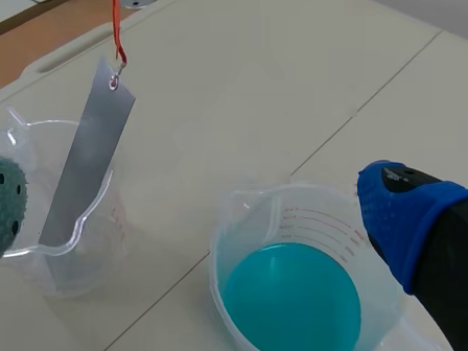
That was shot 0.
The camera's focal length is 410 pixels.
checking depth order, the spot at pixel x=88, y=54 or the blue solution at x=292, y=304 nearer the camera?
The blue solution at x=292, y=304, I think.
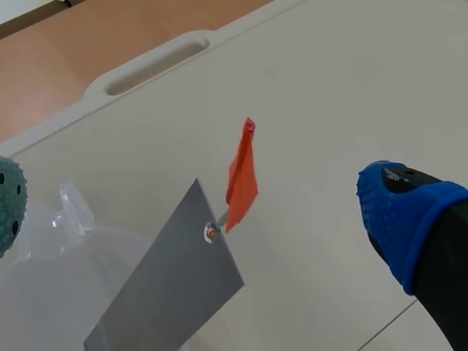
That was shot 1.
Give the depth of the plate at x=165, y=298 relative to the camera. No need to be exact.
Approximately 156 mm.
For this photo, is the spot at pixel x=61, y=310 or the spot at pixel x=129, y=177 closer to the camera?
It's the spot at pixel x=61, y=310.
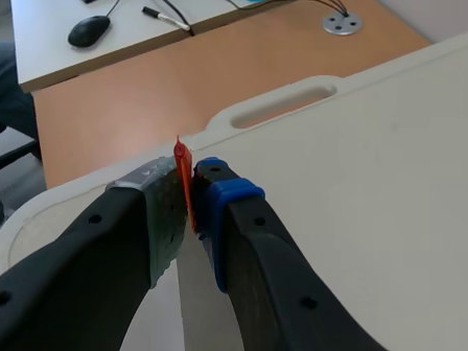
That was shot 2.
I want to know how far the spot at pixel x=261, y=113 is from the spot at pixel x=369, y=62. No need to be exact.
Approximately 406 mm.
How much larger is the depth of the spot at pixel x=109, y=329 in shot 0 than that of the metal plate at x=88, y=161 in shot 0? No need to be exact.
It's 36 mm farther away.
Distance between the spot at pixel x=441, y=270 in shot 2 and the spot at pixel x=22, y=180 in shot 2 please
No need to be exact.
I'd say 1541 mm.
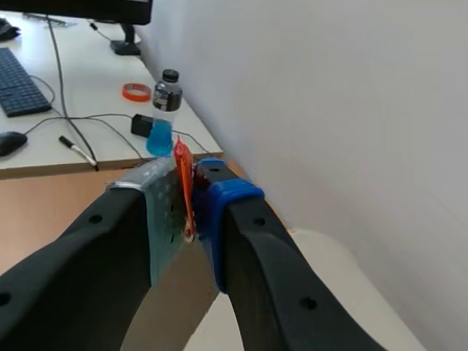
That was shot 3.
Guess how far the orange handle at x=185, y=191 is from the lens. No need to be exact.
Roughly 125 mm from the viewpoint.
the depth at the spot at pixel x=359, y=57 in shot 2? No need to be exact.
Close to 704 mm.
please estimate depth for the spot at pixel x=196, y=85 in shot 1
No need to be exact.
I'd say 333 mm.
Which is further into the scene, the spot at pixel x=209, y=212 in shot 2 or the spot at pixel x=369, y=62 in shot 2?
The spot at pixel x=369, y=62 in shot 2 is further away.
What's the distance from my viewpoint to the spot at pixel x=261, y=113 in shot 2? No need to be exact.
Somewhere near 373 mm.
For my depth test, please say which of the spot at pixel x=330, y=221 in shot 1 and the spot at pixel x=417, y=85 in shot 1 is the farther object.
That's the spot at pixel x=417, y=85 in shot 1.
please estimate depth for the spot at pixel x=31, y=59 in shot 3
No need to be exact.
I'd say 1294 mm.
